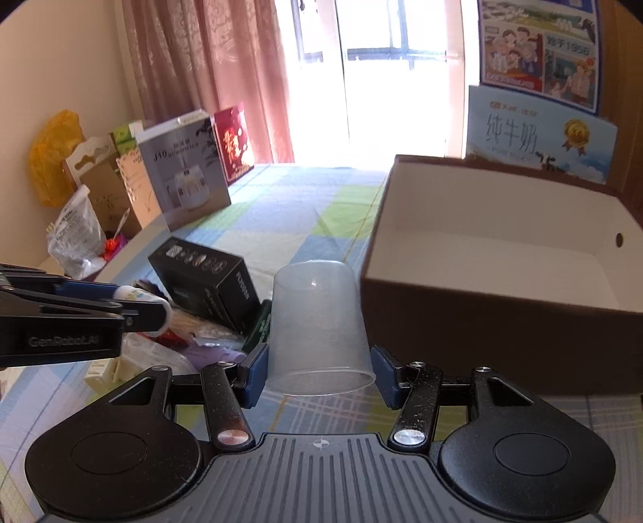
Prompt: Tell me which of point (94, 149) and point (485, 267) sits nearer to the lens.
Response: point (485, 267)

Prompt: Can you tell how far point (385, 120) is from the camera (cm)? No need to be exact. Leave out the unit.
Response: 145

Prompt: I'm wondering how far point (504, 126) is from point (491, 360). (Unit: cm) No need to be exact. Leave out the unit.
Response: 41

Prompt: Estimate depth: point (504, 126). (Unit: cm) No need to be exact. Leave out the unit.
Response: 39

